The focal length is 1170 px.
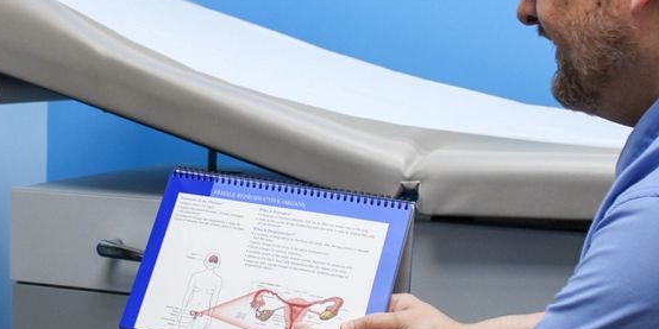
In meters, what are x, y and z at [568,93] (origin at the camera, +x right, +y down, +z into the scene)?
(0.20, -0.06, 1.03)

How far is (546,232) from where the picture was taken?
1.36m

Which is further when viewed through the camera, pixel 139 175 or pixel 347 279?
pixel 139 175

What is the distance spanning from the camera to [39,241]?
1514 millimetres

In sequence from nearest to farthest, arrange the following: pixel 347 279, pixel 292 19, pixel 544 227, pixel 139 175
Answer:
pixel 347 279 → pixel 544 227 → pixel 139 175 → pixel 292 19

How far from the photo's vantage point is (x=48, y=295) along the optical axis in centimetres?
151

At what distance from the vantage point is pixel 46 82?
4.68 ft

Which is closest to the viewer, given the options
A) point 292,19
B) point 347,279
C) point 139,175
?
point 347,279

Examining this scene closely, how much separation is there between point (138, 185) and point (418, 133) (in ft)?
1.30

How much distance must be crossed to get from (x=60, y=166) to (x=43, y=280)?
2.93 ft

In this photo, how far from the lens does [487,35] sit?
2.14 m

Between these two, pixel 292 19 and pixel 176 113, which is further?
pixel 292 19

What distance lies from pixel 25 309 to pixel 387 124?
536mm

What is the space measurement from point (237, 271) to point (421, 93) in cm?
74

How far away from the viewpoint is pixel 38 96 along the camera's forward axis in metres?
1.63

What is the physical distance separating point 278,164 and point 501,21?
34.7 inches

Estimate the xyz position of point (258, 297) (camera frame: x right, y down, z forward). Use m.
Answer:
(-0.07, 0.13, 1.12)

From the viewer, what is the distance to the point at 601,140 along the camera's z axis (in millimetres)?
1553

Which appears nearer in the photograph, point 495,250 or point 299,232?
point 299,232

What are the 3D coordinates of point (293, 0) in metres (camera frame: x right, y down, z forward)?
(-0.07, -0.31, 2.24)

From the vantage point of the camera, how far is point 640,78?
979 millimetres

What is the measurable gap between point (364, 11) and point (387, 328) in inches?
47.0

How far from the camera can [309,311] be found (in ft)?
3.62
